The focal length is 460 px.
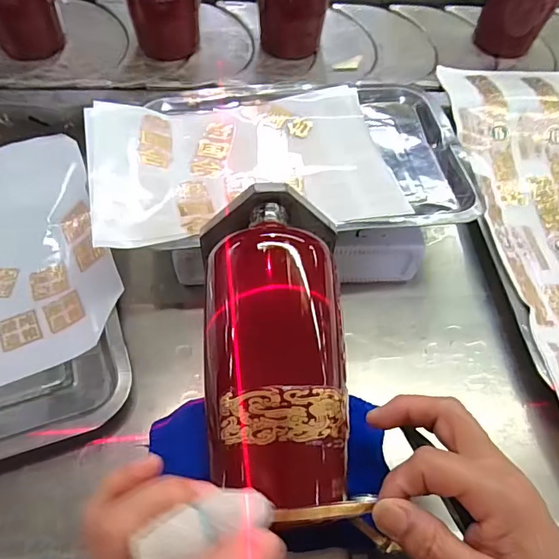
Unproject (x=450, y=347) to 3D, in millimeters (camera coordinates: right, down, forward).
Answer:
(146, 60, 386)

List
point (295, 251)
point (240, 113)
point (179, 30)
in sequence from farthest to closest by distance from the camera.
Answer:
1. point (179, 30)
2. point (240, 113)
3. point (295, 251)

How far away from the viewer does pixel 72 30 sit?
0.598 meters

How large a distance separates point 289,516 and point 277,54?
0.543 m

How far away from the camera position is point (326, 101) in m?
0.490

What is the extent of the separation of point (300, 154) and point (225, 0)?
320mm

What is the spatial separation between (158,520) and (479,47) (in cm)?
67.3

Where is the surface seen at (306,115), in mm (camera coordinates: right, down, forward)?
(27, -162, 483)

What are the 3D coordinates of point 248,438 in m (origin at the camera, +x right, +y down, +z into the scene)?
(-0.015, 0.081, 0.222)

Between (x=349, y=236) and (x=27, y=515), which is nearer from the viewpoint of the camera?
(x=27, y=515)

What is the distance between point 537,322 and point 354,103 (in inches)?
10.96

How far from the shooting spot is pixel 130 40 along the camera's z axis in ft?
1.967

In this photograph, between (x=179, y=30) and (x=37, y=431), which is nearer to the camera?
(x=37, y=431)

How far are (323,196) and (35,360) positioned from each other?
28.1cm

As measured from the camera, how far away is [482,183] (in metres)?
0.493

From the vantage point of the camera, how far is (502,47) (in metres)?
0.613

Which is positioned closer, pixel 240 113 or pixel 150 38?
pixel 240 113

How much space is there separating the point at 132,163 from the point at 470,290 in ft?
1.094

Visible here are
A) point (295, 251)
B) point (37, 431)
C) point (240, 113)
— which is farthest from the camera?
point (240, 113)

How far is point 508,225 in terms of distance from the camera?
0.467 metres

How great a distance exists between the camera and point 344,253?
40.6cm

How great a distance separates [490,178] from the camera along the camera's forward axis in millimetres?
513

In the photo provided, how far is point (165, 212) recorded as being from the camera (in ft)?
1.261
